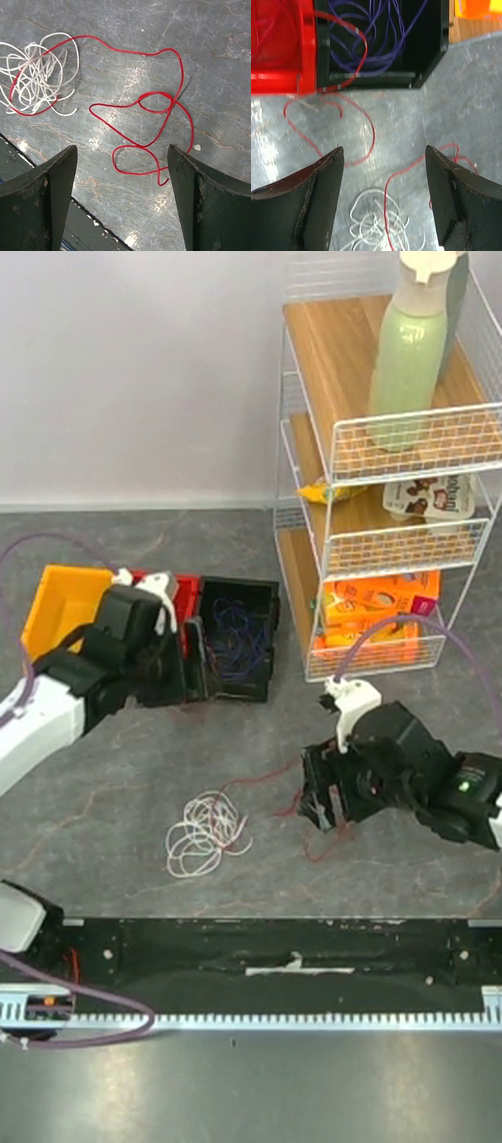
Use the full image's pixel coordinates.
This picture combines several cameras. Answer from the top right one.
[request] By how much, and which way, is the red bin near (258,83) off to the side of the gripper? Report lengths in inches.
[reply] About 4 in to the left, I think.
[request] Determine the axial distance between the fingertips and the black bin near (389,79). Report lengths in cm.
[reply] 9 cm or so.
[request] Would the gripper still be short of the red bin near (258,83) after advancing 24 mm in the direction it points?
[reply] Yes
